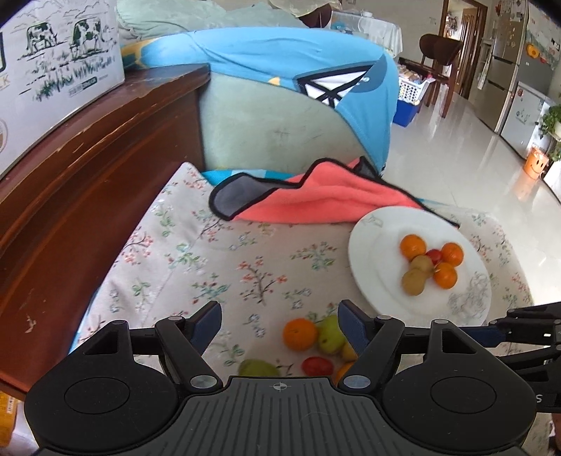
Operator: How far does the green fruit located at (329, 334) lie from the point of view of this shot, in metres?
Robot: 0.213 m.
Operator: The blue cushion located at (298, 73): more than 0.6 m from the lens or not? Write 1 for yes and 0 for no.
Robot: 0
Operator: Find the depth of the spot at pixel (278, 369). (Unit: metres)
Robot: 0.210 m.
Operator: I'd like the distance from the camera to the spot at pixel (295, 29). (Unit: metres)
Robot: 0.281 m.
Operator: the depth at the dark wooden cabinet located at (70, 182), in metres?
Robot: 0.165 m.
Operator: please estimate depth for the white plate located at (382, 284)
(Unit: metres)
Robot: 0.268 m.
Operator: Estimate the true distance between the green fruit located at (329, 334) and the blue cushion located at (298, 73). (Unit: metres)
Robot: 0.333 m.
